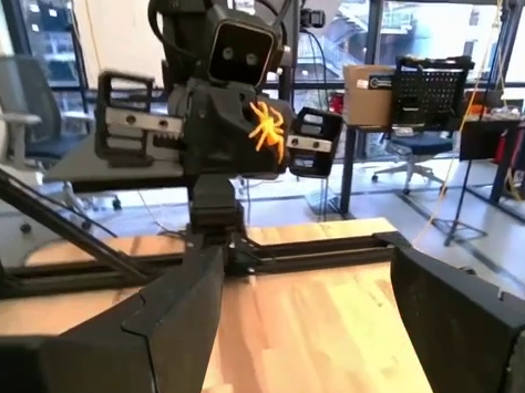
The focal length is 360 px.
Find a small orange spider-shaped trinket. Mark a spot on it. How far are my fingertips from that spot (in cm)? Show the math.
Where the fingertips would meet: at (313, 259), depth ≈ 10.9 cm
Small orange spider-shaped trinket: at (269, 128), depth ≈ 21.1 cm
Forward = object depth - fingertip depth = 21.1 - 10.9 = 10.2 cm
Right of the fingertips ≈ -1.6 cm
Down from the fingertips ≈ -5.9 cm
Total distance = √(forward² + right² + down²) = √(10.2² + (-1.6)² + (-5.9)²) = 11.9 cm
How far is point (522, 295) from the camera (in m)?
1.984
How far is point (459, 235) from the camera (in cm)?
261.7
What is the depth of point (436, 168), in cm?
355.0
